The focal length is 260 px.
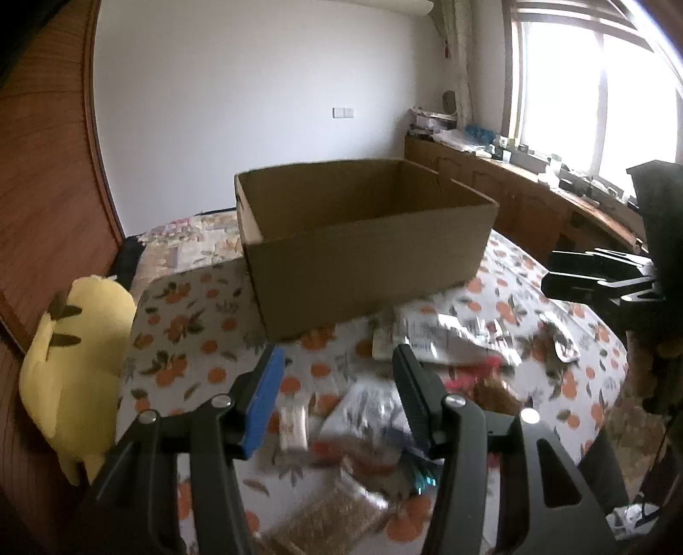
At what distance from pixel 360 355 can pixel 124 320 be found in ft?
1.485

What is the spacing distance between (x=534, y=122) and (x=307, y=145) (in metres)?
1.812

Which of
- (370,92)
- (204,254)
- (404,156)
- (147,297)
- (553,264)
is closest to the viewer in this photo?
(553,264)

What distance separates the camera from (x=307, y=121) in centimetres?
170.4

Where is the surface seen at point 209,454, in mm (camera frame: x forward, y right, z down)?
(49, -32, 43)

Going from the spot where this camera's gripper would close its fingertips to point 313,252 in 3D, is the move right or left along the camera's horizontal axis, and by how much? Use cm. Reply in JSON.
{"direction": "left", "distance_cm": 2.1}

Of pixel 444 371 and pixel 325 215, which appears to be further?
pixel 325 215

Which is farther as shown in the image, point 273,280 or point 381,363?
point 381,363

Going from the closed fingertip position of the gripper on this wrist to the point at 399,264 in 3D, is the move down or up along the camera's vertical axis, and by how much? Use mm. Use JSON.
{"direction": "up", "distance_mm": 54}

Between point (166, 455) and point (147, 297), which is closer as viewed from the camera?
point (166, 455)

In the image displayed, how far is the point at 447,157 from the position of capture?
65.40 inches

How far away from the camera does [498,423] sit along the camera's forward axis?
0.205 ft

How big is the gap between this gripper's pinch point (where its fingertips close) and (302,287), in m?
0.116

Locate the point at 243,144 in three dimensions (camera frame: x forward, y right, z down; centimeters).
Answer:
(164.0, -70.2, -101.5)

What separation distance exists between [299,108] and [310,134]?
23.7cm

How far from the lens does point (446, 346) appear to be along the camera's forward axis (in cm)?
25.2

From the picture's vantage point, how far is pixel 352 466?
17.0cm

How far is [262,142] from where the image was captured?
1.686m

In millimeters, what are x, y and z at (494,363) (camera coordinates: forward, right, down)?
(234, 166, 86)

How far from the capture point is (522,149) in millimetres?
1353

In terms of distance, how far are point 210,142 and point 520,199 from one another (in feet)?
6.807

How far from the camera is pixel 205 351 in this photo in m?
0.257

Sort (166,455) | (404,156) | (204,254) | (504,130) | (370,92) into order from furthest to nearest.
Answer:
(404,156)
(370,92)
(504,130)
(204,254)
(166,455)

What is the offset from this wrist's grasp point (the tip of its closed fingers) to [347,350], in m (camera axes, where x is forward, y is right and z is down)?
(0.135, 0.009, 0.035)

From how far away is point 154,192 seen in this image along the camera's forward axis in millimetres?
1547

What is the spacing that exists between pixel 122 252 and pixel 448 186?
1.106 m

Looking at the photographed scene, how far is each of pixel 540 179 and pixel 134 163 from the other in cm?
265.3
